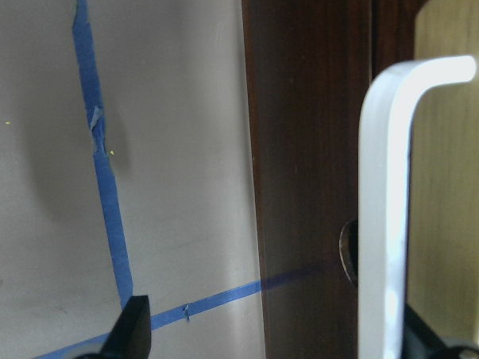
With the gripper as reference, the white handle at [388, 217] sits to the right.
